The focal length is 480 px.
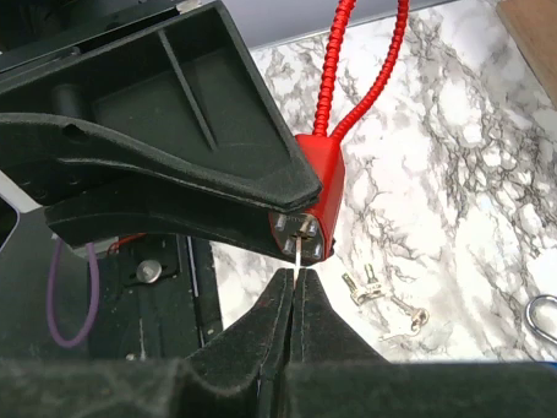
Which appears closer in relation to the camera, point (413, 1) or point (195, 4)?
point (195, 4)

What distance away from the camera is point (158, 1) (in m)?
0.182

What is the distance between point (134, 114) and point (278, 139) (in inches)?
2.12

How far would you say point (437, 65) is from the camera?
665 millimetres

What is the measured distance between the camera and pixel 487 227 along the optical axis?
0.532m

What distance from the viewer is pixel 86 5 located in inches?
8.23

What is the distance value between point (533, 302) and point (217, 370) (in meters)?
0.492

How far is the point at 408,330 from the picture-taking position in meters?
0.492

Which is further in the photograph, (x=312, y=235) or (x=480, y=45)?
(x=480, y=45)

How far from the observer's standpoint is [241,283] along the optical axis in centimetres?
55.6

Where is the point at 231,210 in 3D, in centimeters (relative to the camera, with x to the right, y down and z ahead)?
(-1.8, 0.1, 19.0)

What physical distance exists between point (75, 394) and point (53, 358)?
590mm

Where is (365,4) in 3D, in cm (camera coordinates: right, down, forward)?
(14.0, -32.8, 76.4)

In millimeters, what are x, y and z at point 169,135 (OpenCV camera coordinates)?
(-36, -24, 162)

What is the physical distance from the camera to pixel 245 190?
0.477 ft

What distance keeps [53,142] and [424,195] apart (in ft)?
1.556

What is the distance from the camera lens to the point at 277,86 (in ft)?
2.297

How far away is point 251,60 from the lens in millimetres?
161

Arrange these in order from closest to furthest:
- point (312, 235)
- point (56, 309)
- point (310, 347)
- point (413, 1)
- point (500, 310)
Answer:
point (310, 347) < point (312, 235) < point (500, 310) < point (56, 309) < point (413, 1)

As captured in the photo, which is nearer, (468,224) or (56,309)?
(468,224)

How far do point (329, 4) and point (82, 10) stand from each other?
0.621 meters

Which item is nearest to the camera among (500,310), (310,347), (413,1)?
(310,347)

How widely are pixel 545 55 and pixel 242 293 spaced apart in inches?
20.10
